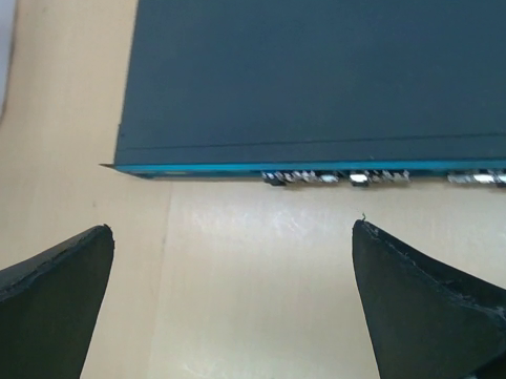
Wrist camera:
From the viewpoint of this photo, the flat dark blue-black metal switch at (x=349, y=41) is thirty-one centimetres away.
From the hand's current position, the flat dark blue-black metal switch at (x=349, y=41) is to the right.
